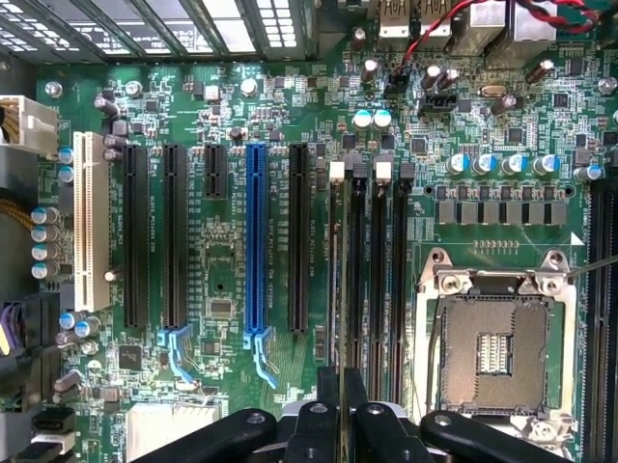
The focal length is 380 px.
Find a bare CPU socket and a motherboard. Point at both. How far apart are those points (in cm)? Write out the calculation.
Bare CPU socket: at (496, 353), depth ≈ 18.5 cm
Motherboard: at (223, 281), depth ≈ 19.2 cm
Difference across the image ≈ 14.0 cm
Depth difference = 19.2 - 18.5 = 0.7 cm
Total distance = √(difference across the image² + depth difference²) = √(14.0² + 0.7²) = 14.0 cm
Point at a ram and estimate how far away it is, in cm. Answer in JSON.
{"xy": [336, 281], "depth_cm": 18.8}
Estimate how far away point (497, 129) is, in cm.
18.3
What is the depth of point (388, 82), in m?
0.174
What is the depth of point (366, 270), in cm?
18.7
